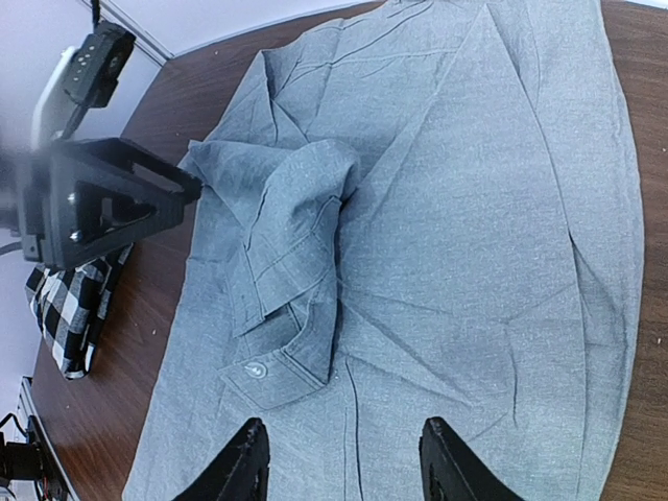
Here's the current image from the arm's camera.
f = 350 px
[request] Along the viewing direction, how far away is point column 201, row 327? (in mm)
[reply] About 275 mm.
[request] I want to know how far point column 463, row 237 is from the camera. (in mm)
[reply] I'd estimate 197 mm.
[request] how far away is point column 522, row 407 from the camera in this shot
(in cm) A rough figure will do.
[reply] 15 cm.
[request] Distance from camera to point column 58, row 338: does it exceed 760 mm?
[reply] no
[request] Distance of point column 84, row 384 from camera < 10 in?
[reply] no
